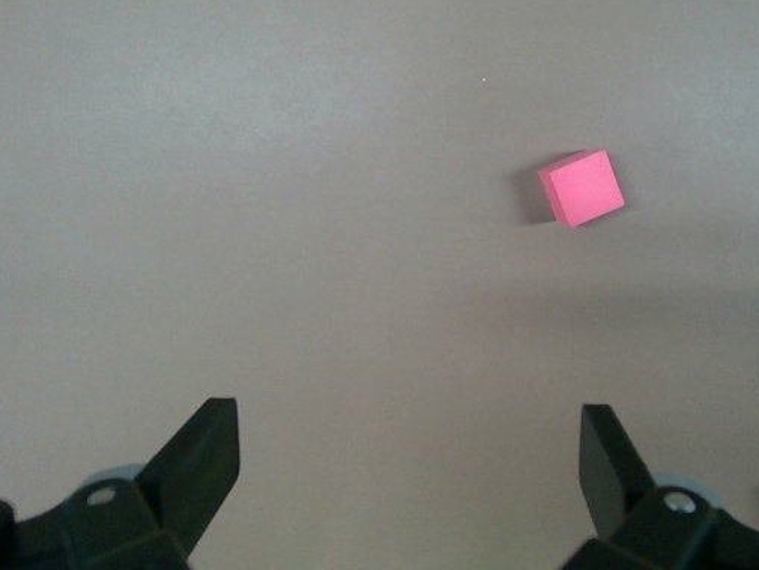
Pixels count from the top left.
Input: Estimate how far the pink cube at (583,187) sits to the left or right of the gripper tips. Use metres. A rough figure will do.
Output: 0.14 m right
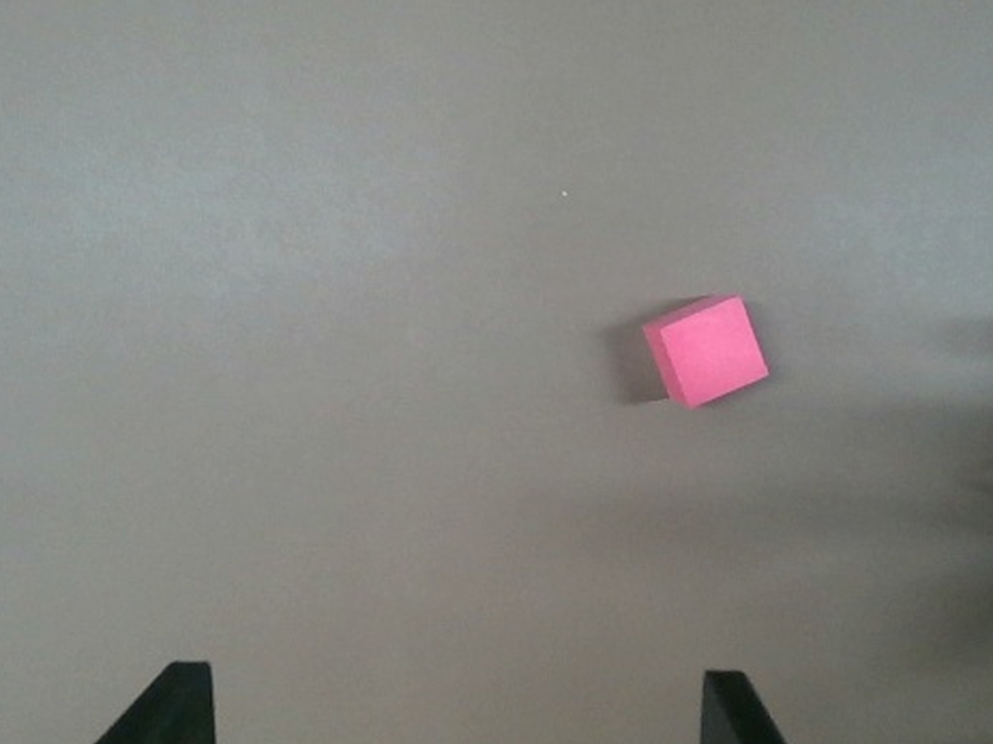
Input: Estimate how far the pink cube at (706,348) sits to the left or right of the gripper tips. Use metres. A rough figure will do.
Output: 0.14 m right
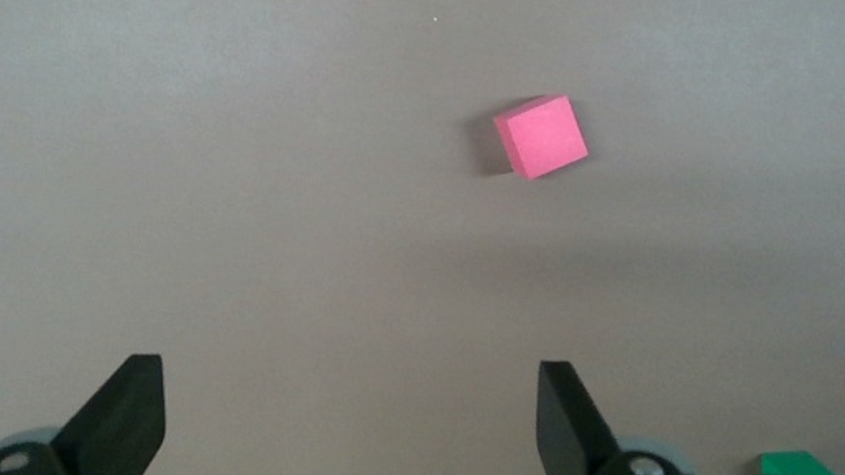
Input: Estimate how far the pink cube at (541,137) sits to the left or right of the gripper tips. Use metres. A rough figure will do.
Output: 0.15 m right
